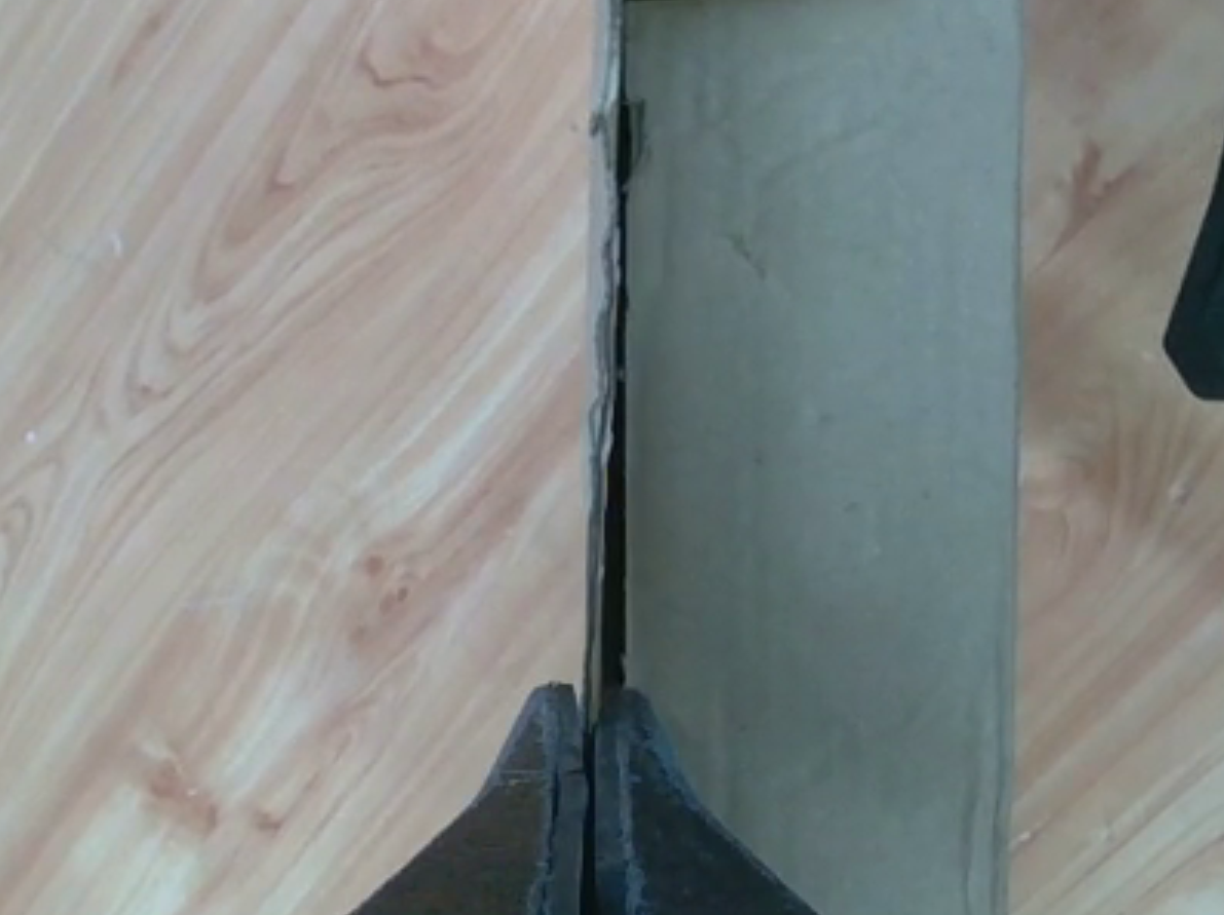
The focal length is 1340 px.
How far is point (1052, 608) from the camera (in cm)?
28.7
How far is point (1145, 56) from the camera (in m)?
0.281
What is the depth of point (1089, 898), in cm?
28.4
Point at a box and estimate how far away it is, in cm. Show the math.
Position in the image: (812, 87)
Opposite edges: (601, 401), (1017, 405)
Apparent size = √((1017 - 601)² + (405 - 401)²) = 416 px
Real size ≈ 5.1 cm
Distance from the camera = focal length · real size / apparent size = 1340 · 5.1 / 416 = 16.4 cm
